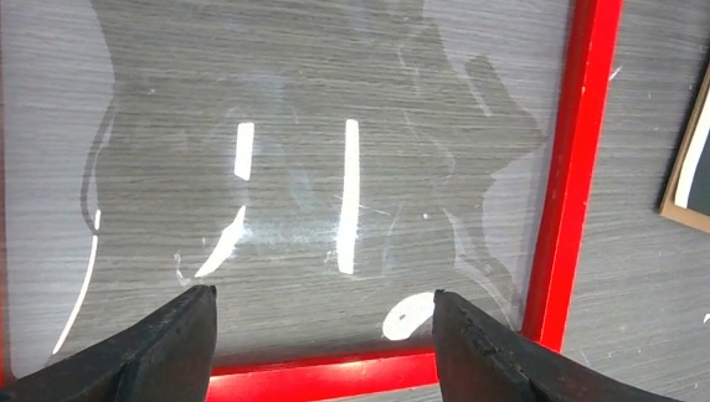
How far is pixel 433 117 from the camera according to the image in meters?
0.301

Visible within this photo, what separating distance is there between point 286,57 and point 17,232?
5.58 inches

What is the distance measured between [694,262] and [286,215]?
1.141 ft

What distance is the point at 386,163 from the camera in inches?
11.51

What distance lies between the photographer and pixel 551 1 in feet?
1.067

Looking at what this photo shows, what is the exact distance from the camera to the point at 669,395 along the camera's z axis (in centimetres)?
45.0

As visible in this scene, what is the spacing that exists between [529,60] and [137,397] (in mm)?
300

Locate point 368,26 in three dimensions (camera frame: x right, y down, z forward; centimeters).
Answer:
(0.6, -8.7, 27.5)

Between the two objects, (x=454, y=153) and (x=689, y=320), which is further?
(x=689, y=320)

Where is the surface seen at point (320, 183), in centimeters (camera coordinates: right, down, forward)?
(-1.8, -0.9, 27.6)

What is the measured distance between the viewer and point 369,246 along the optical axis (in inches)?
11.64

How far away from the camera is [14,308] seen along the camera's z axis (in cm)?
22.0

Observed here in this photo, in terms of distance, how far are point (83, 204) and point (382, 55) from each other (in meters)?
0.162

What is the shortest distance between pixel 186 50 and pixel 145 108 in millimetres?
32

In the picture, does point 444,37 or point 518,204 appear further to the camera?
point 518,204

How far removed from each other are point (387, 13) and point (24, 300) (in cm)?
21.9

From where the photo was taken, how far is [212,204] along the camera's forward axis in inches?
9.95

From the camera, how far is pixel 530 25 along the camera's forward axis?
321 mm

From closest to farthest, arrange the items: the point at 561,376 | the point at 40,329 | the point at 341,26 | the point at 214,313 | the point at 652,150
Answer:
the point at 561,376 → the point at 214,313 → the point at 40,329 → the point at 341,26 → the point at 652,150

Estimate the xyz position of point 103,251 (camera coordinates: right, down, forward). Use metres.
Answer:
(-0.112, 0.022, 0.233)

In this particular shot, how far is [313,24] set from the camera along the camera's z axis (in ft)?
0.860

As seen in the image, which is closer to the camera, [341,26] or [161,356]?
[161,356]

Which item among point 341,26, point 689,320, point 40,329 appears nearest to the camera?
point 40,329
